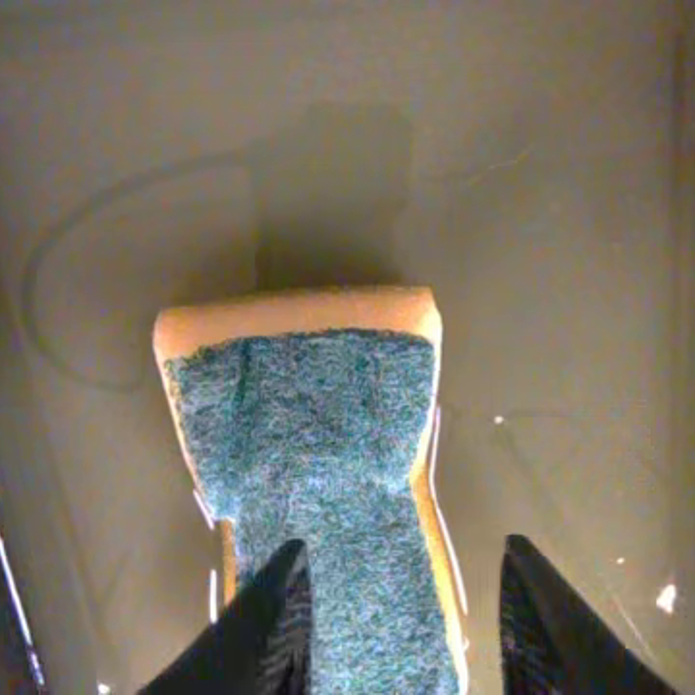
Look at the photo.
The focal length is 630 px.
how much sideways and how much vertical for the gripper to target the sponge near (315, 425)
left: 0.6 inches, up: 0.4 inches

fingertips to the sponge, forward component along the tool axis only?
approximately 1.0 inches

